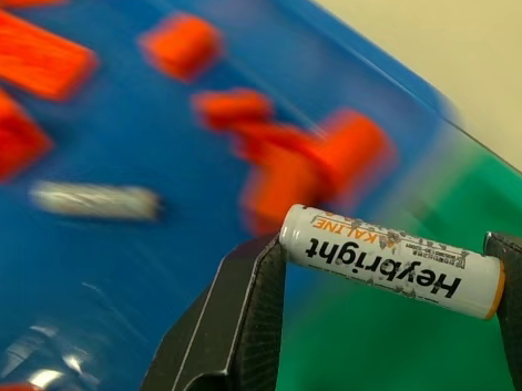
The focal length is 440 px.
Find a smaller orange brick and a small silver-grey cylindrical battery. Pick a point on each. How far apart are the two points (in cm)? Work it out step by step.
Smaller orange brick: pixel (185, 43), depth ≈ 22.5 cm
Small silver-grey cylindrical battery: pixel (62, 198), depth ≈ 18.5 cm
Gap in the image plane ≈ 9.1 cm
Depth gap = 22.5 - 18.5 = 4.0 cm
Straight-line distance = sqrt(gap in the image plane^2 + depth gap^2) = sqrt(9.1^2 + 4.0^2) = 9.9 cm
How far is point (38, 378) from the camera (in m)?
0.164
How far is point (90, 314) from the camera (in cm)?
17.7
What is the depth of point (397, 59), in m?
0.230
